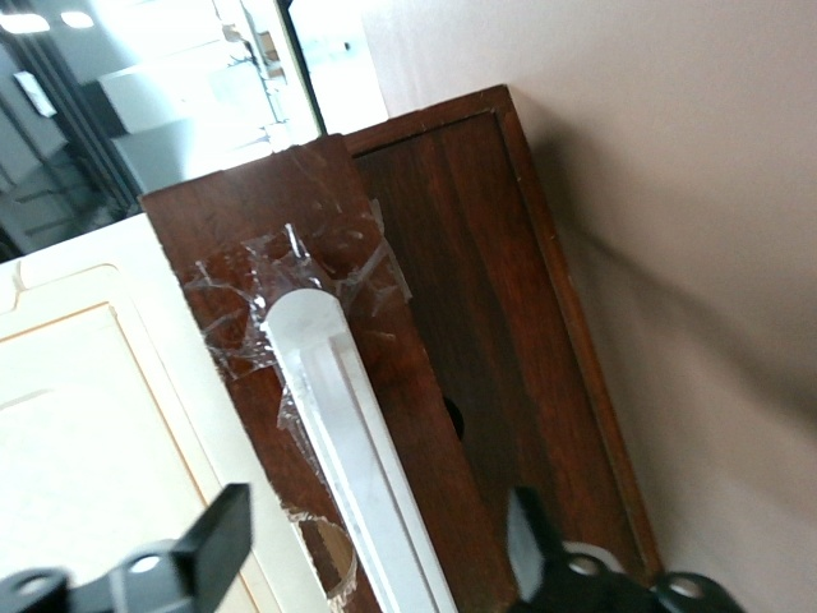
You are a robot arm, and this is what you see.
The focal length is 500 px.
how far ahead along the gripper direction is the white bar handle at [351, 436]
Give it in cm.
1.5 centimetres
